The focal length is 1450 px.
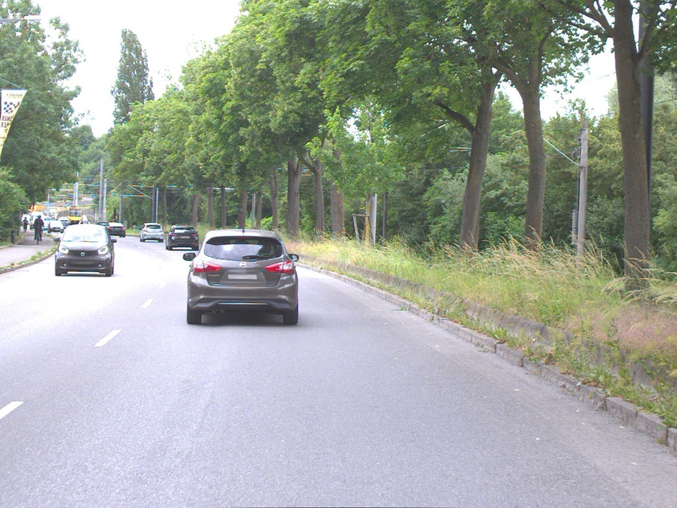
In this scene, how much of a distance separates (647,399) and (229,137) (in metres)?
60.6

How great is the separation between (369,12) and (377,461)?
19.8 m

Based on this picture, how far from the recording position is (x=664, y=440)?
35.5 feet

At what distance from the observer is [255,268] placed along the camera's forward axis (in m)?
21.9

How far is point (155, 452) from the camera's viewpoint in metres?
9.86

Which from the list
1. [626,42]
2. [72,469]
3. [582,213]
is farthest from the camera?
[582,213]

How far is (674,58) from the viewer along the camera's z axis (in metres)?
23.7

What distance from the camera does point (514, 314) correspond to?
811 inches

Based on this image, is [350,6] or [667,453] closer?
[667,453]

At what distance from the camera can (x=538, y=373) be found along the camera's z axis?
626 inches

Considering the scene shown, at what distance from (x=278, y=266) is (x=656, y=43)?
277 inches

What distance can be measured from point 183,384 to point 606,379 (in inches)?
164

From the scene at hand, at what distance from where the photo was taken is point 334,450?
1003cm

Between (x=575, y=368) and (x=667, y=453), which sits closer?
(x=667, y=453)

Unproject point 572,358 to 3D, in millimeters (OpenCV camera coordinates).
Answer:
(2411, 1073, 14950)

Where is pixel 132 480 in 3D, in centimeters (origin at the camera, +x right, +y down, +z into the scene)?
(-126, 137, 884)

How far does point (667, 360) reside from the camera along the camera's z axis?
1232 centimetres

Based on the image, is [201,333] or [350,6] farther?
[350,6]

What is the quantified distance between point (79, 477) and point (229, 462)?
1066 mm

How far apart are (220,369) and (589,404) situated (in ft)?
14.7

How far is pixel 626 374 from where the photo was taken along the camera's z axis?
13.9 metres

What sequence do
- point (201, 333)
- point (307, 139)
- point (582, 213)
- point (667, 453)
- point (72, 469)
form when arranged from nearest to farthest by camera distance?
point (72, 469) → point (667, 453) → point (201, 333) → point (307, 139) → point (582, 213)

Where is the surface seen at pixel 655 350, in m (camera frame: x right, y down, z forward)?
(2.76, 0.83, 12.61)
